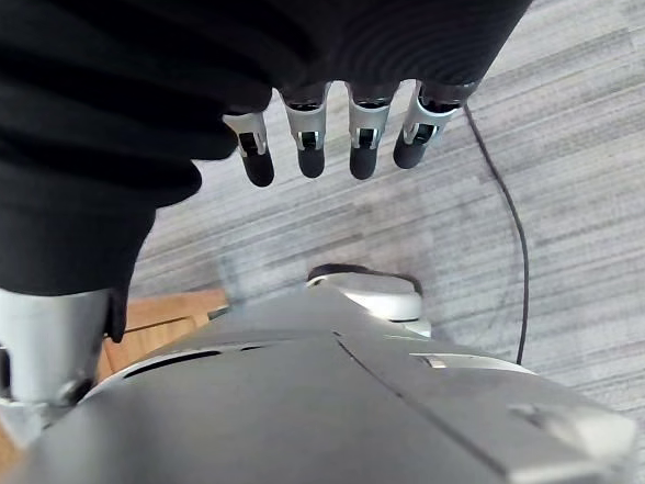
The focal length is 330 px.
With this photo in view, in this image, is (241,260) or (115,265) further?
(241,260)

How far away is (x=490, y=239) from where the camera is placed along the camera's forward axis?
0.518 m

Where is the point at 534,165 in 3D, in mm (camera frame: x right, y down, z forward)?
(322, -116, 512)

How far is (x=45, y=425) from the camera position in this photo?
0.100 metres

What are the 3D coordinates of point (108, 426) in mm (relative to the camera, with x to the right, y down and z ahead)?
(-52, 45, 78)

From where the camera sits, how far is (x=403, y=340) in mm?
122

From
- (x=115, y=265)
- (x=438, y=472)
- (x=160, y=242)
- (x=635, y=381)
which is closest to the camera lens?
(x=438, y=472)

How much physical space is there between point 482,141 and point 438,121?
472mm

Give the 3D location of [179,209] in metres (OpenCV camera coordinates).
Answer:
(-0.271, -0.062, 0.634)

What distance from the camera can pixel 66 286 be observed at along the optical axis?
7.8cm

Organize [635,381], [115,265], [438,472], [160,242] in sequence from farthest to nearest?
[160,242] > [635,381] > [115,265] > [438,472]

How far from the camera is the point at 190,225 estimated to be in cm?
62.6

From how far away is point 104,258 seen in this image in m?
0.079

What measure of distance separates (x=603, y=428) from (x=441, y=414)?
0.142m

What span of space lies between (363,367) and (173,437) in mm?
51

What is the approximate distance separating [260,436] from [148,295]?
660 mm

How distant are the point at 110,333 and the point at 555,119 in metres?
0.621

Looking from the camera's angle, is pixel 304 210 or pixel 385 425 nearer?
pixel 385 425

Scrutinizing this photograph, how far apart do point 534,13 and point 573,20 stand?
0.056m

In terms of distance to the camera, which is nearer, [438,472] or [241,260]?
[438,472]

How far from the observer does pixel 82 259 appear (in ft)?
0.247

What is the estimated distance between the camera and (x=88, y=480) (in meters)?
0.063

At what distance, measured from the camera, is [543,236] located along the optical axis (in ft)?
1.650
